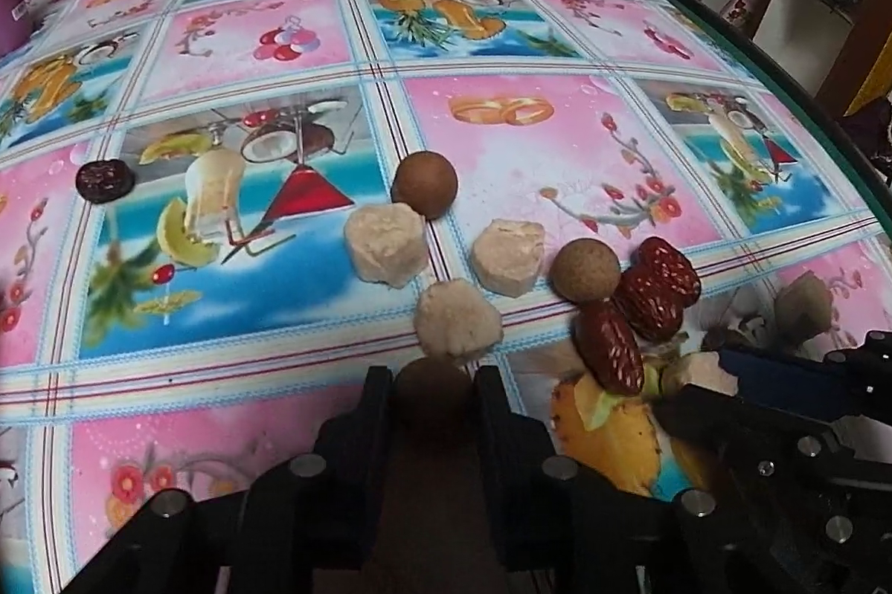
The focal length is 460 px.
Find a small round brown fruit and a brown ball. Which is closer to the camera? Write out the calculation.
Small round brown fruit: pixel (432, 389), depth: about 11.1 cm
Brown ball: pixel (424, 181), depth: about 15.1 cm
Compare the depths: 11.1 < 15.1
Closer to the camera: small round brown fruit
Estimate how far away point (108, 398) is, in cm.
11.6
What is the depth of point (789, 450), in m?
0.081
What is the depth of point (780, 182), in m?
0.211
